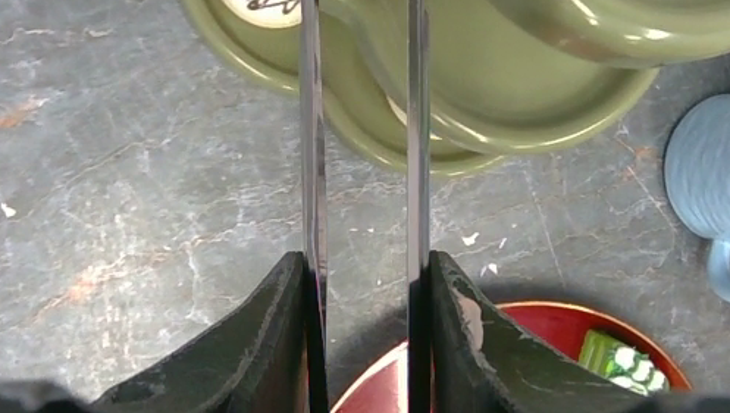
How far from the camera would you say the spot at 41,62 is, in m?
Roughly 0.343 meters

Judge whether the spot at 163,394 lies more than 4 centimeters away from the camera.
Yep

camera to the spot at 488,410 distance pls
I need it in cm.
Roughly 6.7 centimeters

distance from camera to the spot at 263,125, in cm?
Roughly 37.1 centimeters

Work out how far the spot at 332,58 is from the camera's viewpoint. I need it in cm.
Roughly 36.4 centimeters

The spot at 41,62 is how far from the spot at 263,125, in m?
Roughly 0.123 meters

